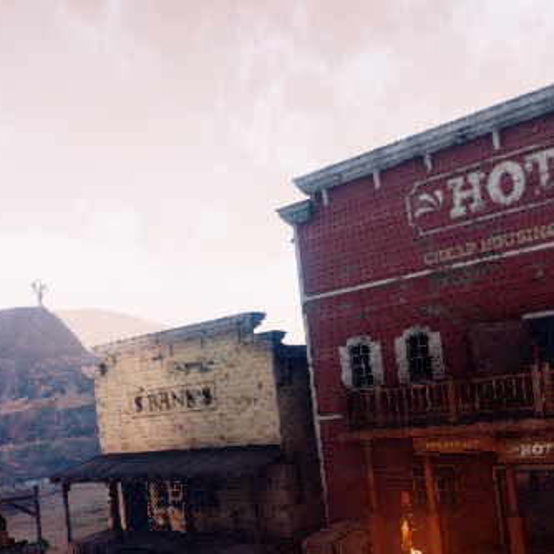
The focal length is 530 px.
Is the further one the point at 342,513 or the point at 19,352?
the point at 19,352

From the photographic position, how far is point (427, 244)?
15516 millimetres

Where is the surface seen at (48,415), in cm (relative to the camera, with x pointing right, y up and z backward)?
(-2210, -1401, -5486)

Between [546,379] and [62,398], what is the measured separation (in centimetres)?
5780

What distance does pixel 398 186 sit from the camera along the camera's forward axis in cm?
1633

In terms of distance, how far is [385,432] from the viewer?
12.1 meters

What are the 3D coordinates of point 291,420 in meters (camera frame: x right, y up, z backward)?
(0.53, -5.13, -18.49)

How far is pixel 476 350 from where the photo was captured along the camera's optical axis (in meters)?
13.1

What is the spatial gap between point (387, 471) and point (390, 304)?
5.18 m

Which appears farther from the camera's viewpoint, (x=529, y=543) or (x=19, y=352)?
(x=19, y=352)

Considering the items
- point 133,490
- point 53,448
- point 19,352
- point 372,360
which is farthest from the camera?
point 19,352

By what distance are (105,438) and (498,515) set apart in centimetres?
1727

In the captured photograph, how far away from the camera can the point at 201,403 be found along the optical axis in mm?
20402

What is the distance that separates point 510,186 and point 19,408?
182ft

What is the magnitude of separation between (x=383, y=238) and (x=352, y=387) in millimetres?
4747

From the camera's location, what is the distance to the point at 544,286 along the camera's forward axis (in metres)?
13.2

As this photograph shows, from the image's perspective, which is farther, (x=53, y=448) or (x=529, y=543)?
(x=53, y=448)

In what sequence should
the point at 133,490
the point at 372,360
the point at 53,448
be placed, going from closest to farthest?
1. the point at 372,360
2. the point at 133,490
3. the point at 53,448

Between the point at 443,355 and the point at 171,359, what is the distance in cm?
1131

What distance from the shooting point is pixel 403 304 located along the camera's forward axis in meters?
15.7

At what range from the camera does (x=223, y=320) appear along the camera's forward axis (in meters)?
19.7

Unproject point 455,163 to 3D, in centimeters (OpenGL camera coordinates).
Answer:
(513, 317, -1527)

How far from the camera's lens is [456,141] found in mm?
15215
